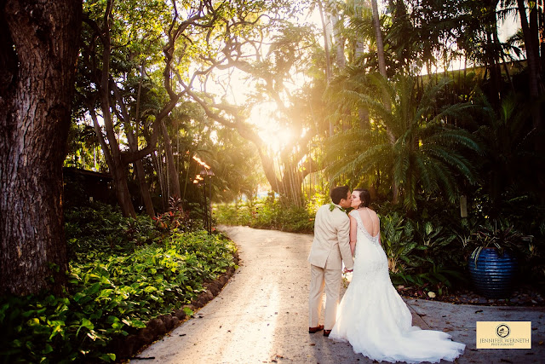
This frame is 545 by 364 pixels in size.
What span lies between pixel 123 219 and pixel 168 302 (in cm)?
648

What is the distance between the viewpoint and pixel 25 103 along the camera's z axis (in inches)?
164

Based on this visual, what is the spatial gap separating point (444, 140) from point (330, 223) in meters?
4.95

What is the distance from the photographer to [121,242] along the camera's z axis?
30.8ft

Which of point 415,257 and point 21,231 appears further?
point 415,257

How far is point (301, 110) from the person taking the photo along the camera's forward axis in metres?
18.1

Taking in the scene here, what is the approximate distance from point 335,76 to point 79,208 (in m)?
10.2

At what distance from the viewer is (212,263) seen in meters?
8.50

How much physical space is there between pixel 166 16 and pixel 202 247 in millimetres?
8055

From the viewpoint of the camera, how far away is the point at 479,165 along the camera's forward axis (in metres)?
7.66

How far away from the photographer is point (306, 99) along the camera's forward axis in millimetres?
17906

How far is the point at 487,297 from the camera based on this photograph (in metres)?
5.84

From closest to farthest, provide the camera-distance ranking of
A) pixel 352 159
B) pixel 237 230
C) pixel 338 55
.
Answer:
pixel 352 159 < pixel 338 55 < pixel 237 230

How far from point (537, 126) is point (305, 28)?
10389 millimetres

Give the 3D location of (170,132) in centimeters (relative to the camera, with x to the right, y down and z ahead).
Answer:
(-676, -328, 2466)

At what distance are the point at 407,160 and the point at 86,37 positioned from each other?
12740 mm

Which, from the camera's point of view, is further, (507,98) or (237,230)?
(237,230)

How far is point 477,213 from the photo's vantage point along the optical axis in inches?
292

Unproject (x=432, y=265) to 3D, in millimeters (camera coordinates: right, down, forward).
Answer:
(2857, 1493, 6645)

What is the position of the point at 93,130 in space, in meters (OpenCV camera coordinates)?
(-10.17, -2.95, 21.06)

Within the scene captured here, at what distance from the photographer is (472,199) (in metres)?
7.94

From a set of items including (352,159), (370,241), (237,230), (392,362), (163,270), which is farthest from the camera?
(237,230)

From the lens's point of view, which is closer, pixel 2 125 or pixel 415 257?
pixel 2 125
